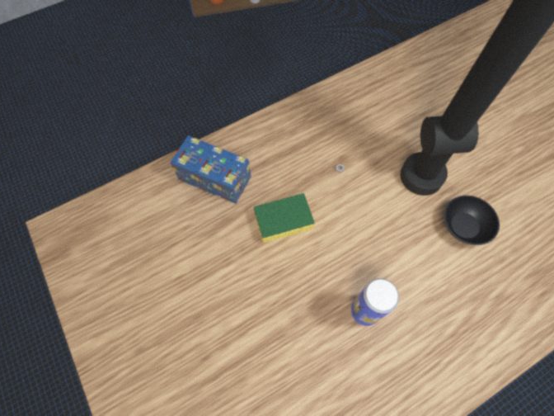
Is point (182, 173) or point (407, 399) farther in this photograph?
point (182, 173)

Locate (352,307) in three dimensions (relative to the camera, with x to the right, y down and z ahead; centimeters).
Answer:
(13.2, 17.5, 69.9)

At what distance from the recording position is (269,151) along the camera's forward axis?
86.3cm

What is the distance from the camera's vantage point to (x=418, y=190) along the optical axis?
79.4 cm

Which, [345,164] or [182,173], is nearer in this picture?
[182,173]

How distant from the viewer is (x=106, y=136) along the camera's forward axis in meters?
1.749

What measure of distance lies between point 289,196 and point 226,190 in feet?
0.408

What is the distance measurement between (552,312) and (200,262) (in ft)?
2.121

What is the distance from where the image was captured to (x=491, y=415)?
127.1 cm

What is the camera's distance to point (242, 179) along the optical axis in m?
0.788

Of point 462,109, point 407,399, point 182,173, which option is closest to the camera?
point 462,109

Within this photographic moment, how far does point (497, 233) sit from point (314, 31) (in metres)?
1.580

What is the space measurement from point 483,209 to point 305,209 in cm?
34.8

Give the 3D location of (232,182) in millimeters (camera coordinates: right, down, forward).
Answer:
(-85, -49, 751)

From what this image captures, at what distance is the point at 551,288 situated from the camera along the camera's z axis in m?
0.729

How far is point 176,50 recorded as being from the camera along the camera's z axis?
1958mm

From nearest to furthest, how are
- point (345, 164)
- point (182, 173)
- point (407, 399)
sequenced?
point (407, 399) → point (182, 173) → point (345, 164)

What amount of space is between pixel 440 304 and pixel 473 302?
6.0 centimetres

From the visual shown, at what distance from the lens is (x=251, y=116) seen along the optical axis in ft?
2.962

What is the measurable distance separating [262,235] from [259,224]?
0.080 feet

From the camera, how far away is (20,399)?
131.3cm

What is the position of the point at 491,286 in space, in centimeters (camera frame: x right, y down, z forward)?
(39.6, 14.4, 73.2)

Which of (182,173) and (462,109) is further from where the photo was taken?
(182,173)
